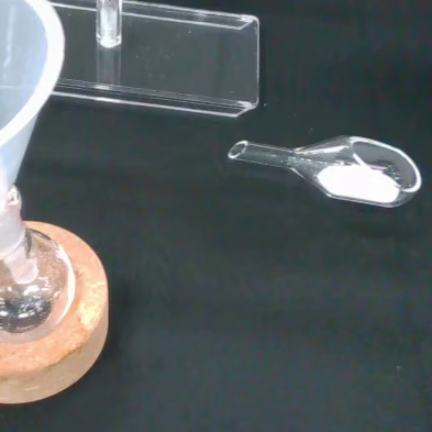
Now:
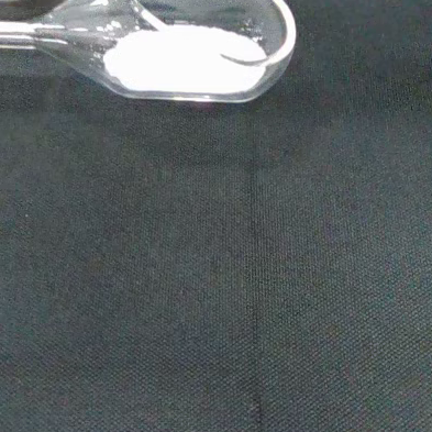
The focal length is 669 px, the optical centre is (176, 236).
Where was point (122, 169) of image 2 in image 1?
[334, 232]
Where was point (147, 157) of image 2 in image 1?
[345, 228]
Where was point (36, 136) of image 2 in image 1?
[287, 212]
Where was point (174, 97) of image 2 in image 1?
[354, 201]
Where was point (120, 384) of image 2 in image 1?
[352, 328]
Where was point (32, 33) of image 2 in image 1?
[282, 160]
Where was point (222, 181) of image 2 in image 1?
[385, 244]
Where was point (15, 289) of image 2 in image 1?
[294, 282]
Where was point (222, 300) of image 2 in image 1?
[394, 297]
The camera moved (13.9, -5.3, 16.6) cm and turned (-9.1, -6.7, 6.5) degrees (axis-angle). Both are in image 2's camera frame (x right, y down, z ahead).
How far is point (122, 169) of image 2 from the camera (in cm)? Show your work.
In image 1: (334, 232)
Lens distortion: small
Corrected for the turn = (334, 232) rotated by (9.1, 6.7, -6.5) degrees = (415, 99)
Parallax in x = 415 - 122 = 293 px
Pixels from centre = 415 - 176 = 239 px
Depth = (focal length · move right - pixels from centre · move ahead) / parallax = (669 · 13.9 - 239 · 16.6) / 293 = (9299.1 - 3967.4) / 293 = 5331.7 / 293 = 18.2 cm
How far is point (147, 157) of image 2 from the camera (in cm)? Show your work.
In image 1: (345, 228)
Lens distortion: small
Corrected for the turn = (345, 228) rotated by (9.1, 6.7, -6.5) degrees = (427, 93)
Parallax in x = 427 - 147 = 280 px
Pixels from centre = 427 - 176 = 251 px
Depth = (focal length · move right - pixels from centre · move ahead) / parallax = (669 · 13.9 - 251 · 16.6) / 280 = (9299.1 - 4166.6) / 280 = 5132.5 / 280 = 18.3 cm
